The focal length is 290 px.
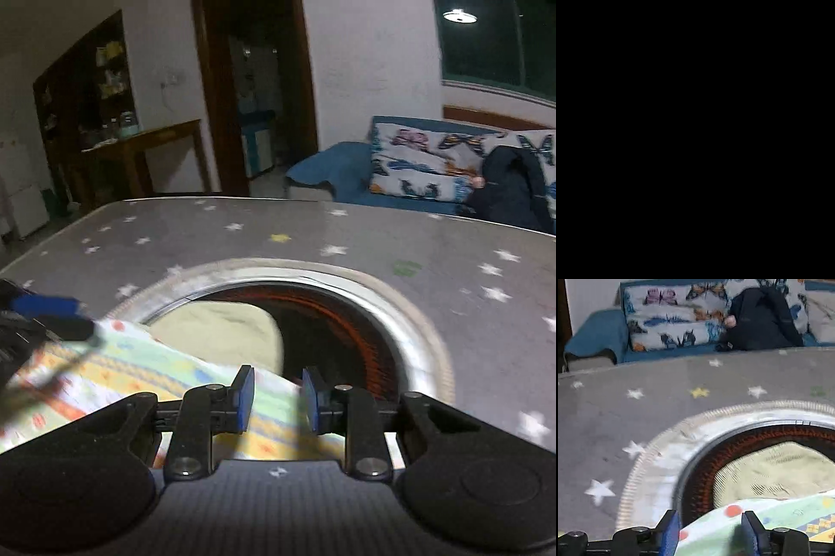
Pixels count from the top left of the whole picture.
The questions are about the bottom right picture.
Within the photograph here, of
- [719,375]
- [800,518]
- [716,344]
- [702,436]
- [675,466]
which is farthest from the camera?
[716,344]

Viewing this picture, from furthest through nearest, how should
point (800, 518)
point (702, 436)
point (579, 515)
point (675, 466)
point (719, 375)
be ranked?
point (719, 375), point (702, 436), point (675, 466), point (579, 515), point (800, 518)

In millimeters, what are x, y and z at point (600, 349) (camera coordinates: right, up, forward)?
(-372, 268, 1090)

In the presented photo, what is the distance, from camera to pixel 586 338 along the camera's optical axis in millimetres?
1121

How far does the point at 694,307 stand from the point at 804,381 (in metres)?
1.376

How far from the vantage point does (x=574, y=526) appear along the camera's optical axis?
0.194 m

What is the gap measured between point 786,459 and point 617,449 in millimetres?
153

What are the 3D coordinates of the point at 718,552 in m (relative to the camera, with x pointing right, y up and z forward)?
(0.012, -0.072, 0.148)

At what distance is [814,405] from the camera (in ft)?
1.104

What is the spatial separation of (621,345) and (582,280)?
78.4 centimetres

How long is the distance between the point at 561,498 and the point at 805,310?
6.369 ft

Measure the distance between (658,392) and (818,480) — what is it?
0.229 m

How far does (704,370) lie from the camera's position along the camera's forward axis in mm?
434

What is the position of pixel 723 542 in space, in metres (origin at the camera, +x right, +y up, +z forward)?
(0.015, -0.068, 0.152)

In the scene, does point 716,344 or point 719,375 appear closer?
point 719,375

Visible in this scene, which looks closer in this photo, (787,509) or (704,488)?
(787,509)

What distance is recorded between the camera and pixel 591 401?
0.363 meters

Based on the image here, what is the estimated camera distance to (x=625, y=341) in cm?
146.6

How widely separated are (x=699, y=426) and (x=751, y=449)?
6.3 cm

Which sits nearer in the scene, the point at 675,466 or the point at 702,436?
the point at 675,466

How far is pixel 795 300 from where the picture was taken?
1.741 m

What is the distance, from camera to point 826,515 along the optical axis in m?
0.164

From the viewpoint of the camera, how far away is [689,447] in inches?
10.80
